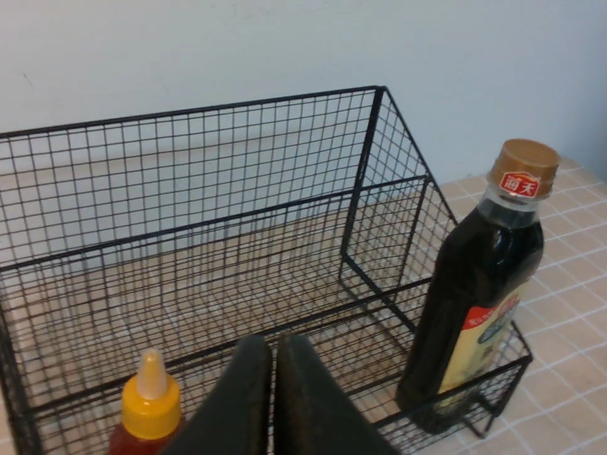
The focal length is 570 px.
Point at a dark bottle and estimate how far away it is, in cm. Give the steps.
Position in the image: (490, 253)
Endpoints: (436, 260), (519, 299)
Size in the image = sqrt((519 - 436)^2 + (299 - 260)^2) = 92 px
Actual size ≈ 6.8 cm
Depth = focal length * actual size / size in the image = 570 * 6.8 / 92 = 42.1 cm
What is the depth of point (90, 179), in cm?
55.4
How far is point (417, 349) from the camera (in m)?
0.476
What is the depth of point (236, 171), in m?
0.634
